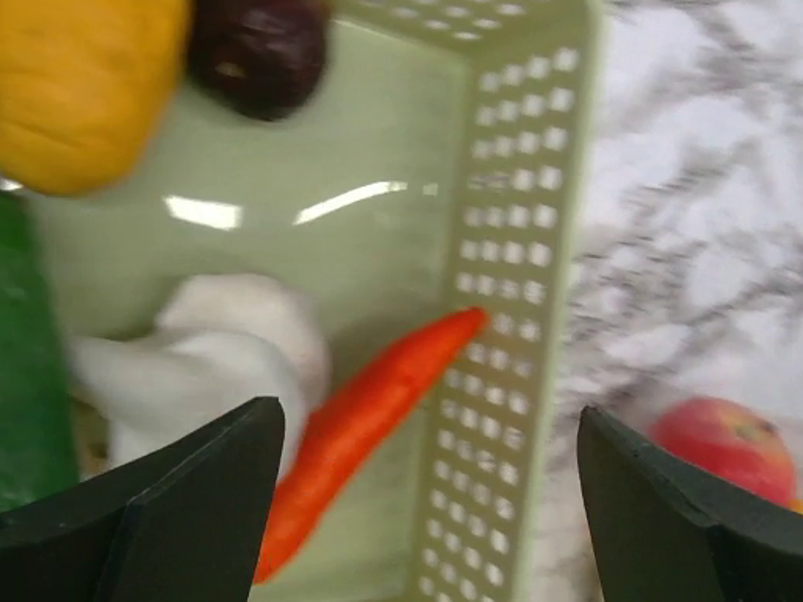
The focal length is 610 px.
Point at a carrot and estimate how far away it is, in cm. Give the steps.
Pixel: (375, 400)
Opposite edges: (322, 408), (372, 449)
Size in pixels = sqrt((372 - 322)^2 + (449 - 408)^2) = 65 px
Real size ≈ 2.6 cm
Distance from the camera = focal length * real size / size in pixels = 610 * 2.6 / 65 = 24.4 cm
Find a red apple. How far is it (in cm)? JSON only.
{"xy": [721, 437], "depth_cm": 31.1}
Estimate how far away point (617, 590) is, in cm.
11.1
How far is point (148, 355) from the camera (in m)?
0.183
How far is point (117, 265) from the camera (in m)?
0.225
